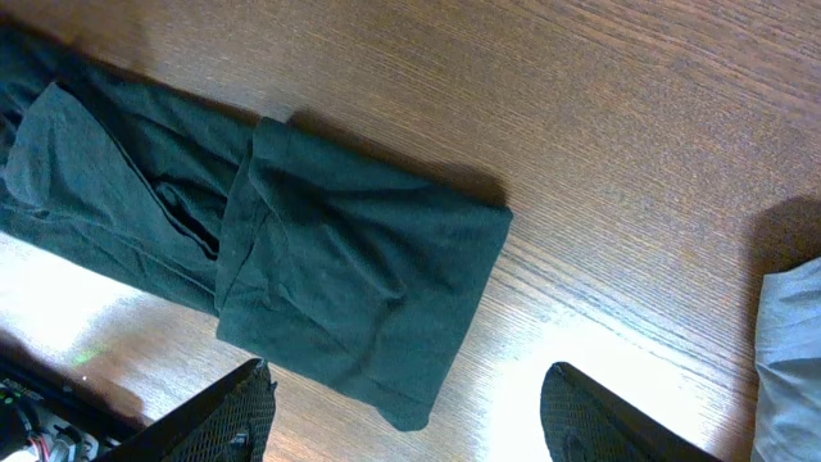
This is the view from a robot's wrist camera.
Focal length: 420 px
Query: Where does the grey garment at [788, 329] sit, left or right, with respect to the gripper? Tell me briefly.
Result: right
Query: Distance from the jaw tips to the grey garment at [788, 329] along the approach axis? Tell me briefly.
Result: About 13.1 centimeters, forward only.
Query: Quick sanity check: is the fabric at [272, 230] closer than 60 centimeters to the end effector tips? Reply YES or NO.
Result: YES
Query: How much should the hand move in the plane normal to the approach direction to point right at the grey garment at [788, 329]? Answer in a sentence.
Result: You'd move 22.9 centimeters to the right and 8.7 centimeters down.
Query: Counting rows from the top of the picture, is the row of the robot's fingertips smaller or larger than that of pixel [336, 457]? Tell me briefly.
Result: The row number is smaller for the robot's fingertips.
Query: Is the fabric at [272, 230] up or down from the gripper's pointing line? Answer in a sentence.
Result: In the gripper frame, the vertical direction toward the fabric at [272, 230] is down.
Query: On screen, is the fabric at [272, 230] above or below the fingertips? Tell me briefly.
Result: In the frame, the fabric at [272, 230] is above the fingertips.
